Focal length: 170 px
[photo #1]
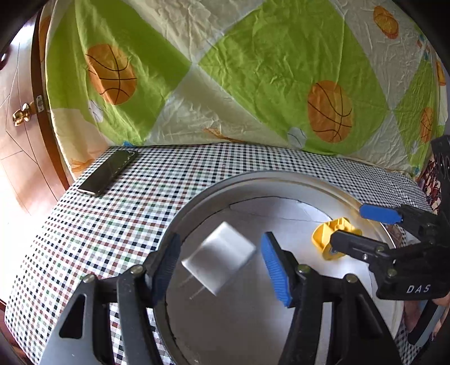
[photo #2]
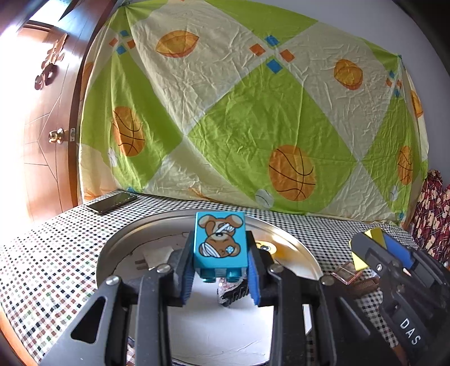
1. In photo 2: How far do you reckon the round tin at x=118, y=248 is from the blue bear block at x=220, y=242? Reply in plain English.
approx 18.2 centimetres
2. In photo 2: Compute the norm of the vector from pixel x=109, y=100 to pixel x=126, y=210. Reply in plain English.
Close to 38.7 centimetres.
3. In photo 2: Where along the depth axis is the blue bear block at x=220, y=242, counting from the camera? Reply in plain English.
Around 9.9 centimetres.
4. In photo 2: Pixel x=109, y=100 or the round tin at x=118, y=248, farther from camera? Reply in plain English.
My answer is pixel x=109, y=100.
